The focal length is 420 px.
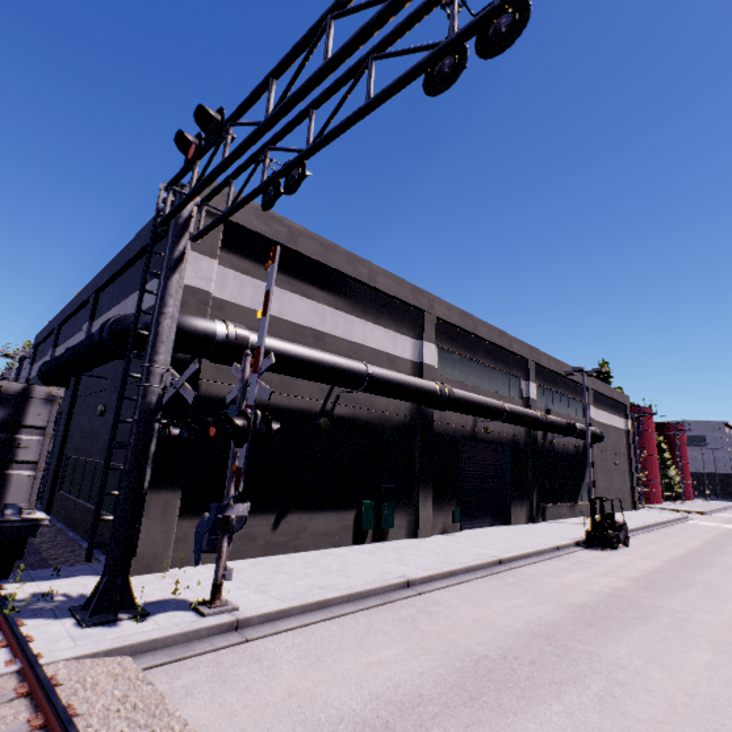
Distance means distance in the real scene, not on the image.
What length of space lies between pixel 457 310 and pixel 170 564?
16.6 m

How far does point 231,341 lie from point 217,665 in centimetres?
699

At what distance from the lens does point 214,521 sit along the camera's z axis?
8.27m

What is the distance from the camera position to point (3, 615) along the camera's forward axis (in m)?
7.09

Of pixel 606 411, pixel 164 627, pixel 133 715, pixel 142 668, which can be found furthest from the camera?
pixel 606 411

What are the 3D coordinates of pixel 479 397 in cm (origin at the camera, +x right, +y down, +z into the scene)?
(533, 147, 2000)

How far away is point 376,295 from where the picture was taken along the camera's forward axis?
1771 centimetres

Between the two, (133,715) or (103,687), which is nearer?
(133,715)

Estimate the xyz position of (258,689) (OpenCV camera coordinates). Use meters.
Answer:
(-1.55, 4.62, 6.13)

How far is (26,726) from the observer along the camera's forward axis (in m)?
4.63

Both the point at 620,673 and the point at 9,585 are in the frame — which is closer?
the point at 620,673

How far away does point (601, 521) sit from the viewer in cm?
1978

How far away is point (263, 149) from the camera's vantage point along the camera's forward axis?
7.90m

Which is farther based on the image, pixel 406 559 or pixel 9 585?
pixel 406 559

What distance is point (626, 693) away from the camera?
6772 mm

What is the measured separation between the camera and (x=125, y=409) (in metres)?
13.3

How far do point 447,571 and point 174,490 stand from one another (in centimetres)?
805

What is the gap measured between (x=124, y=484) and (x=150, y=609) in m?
2.43

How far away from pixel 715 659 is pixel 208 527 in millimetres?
10096

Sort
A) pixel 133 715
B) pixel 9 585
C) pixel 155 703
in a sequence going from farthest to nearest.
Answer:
pixel 9 585 → pixel 155 703 → pixel 133 715

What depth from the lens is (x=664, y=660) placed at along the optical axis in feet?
26.5

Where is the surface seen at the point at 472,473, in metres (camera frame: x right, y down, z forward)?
(5.47, 5.53, 21.90)

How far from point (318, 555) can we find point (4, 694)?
29.6ft
